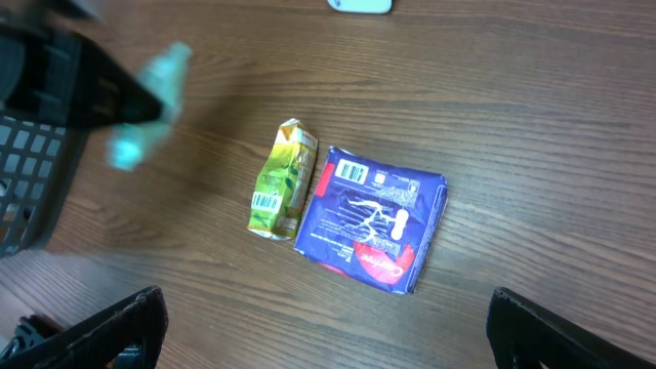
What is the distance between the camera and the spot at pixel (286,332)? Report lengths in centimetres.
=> The camera is 39.6 centimetres from the spot at pixel (286,332).
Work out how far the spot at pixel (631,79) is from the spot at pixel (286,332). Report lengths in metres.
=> 0.455 metres or so.
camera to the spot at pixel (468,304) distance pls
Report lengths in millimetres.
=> Its depth is about 337 millimetres.
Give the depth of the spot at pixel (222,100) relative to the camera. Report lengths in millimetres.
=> Roughly 495 millimetres from the viewpoint.
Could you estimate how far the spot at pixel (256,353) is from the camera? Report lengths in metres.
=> About 0.404 metres from the camera.
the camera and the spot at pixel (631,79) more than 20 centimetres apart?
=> Yep.
